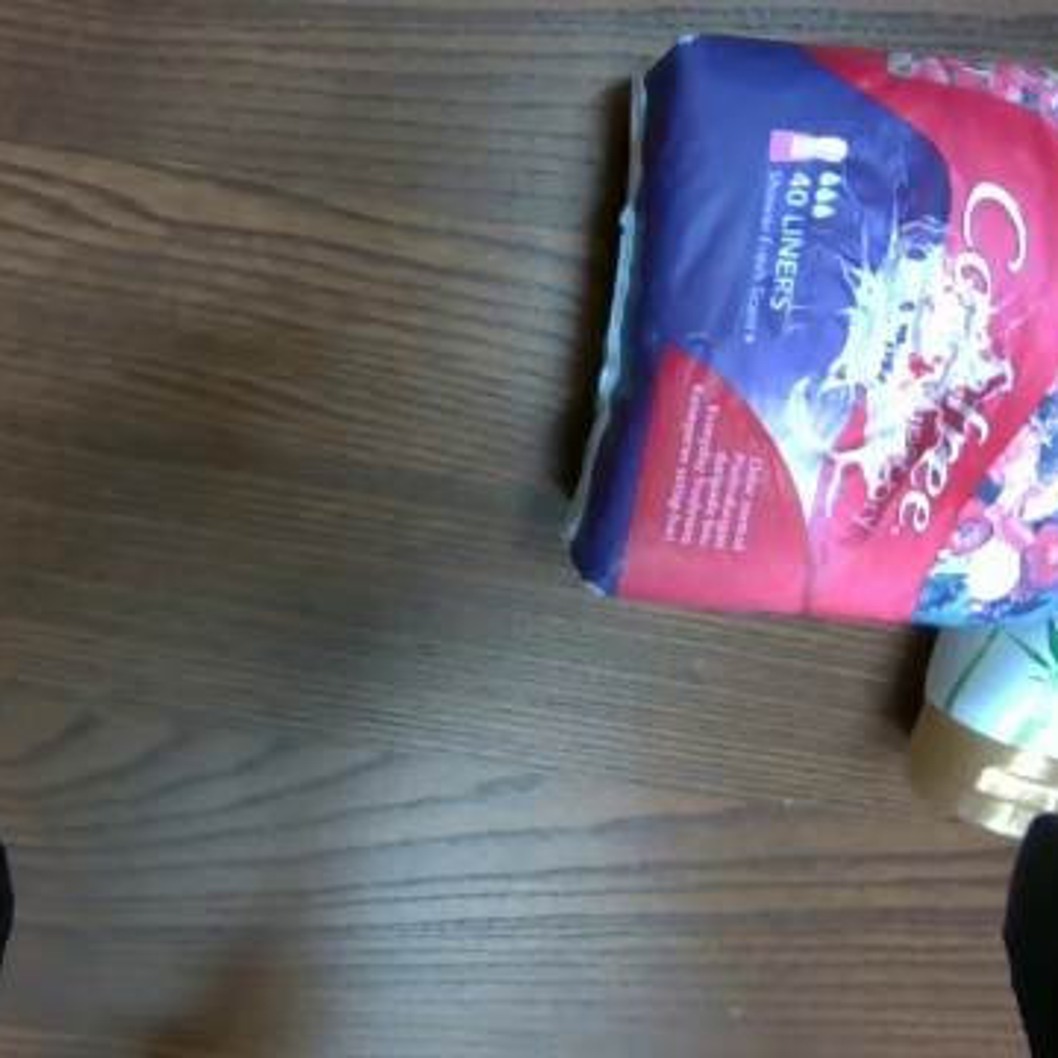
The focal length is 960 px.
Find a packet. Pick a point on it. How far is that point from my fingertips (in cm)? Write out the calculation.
Where the fingertips would meet: at (480, 869), depth ≈ 9.5 cm
Packet: at (903, 207), depth ≈ 20.8 cm
Ahead = object depth - fingertip depth = 20.8 - 9.5 = 11.3 cm
Right of the fingertips ≈ 9.1 cm
Down from the fingertips ≈ -10.5 cm
Straight-line distance = √(ahead² + right² + down²) = √(11.3² + 9.1² + (-10.5)²) = 17.9 cm
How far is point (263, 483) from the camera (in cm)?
27.9
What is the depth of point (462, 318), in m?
0.27
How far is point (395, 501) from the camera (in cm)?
28.2
